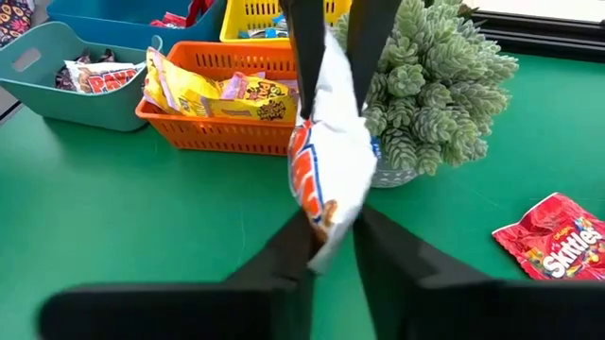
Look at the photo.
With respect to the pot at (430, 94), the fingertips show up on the left side of the frame.
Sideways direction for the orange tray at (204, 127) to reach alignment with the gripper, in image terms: right.
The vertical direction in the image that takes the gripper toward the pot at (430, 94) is up.
